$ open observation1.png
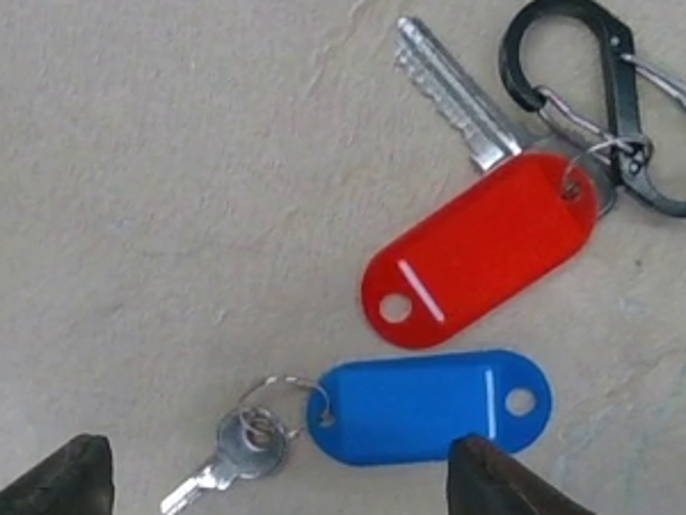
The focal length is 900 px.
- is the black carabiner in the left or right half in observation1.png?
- Right.
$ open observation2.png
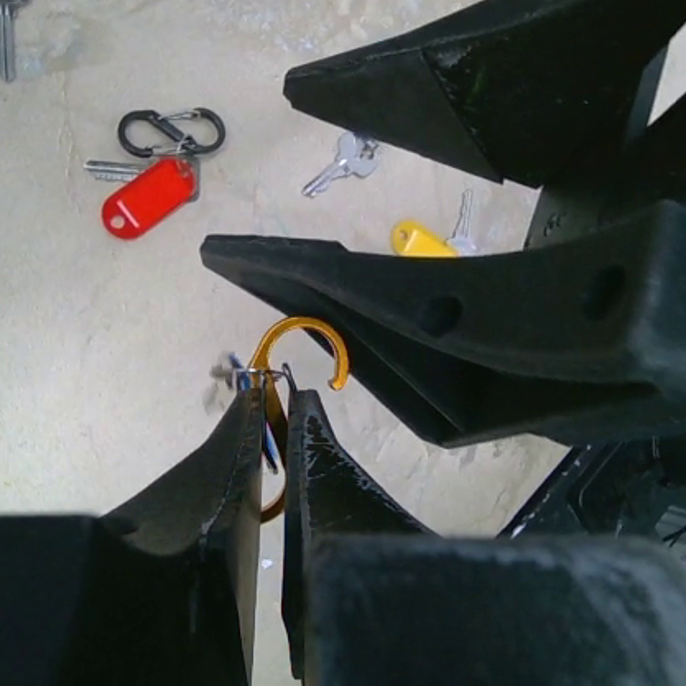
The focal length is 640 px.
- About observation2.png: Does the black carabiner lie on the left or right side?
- Left.
